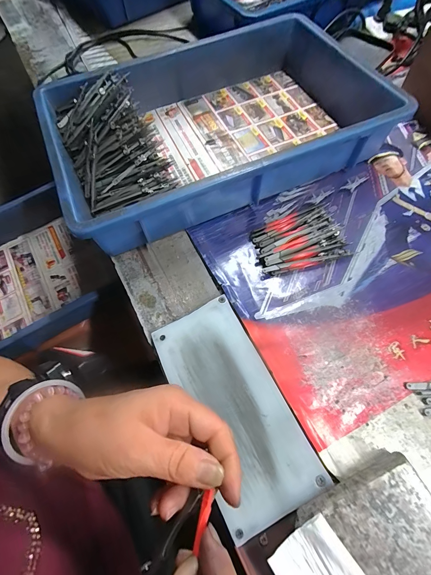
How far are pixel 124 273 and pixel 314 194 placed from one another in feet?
0.91

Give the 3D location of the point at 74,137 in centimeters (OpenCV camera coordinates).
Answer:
(-19.1, -20.2, 38.7)

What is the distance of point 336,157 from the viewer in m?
0.38

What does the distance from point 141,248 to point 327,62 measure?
448 millimetres

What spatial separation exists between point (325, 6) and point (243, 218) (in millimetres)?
480

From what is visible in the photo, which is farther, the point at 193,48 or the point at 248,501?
the point at 193,48

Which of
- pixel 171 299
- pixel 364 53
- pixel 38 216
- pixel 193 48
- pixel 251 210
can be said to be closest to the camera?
pixel 171 299

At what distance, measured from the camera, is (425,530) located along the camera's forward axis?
21.4 cm

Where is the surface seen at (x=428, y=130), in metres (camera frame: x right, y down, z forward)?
(0.328, -0.241, 0.442)

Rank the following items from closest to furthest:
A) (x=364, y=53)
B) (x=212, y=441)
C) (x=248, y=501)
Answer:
(x=212, y=441) → (x=248, y=501) → (x=364, y=53)

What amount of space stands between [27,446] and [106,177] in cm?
31.1

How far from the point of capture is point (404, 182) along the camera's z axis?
398 mm

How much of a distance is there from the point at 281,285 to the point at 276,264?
0.03 m

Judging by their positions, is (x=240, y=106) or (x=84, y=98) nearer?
(x=84, y=98)

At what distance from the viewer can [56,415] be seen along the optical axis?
0.20 meters

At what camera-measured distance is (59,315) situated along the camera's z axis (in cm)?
45.5

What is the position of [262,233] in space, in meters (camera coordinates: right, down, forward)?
(0.059, -0.068, 0.365)

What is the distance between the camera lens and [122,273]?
35.8 cm

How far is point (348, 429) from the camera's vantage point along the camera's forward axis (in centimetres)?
26.6

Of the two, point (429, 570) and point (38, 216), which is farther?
point (38, 216)

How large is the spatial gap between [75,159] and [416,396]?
19.15 inches

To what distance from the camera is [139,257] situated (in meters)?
0.36

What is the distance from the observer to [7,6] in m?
0.71
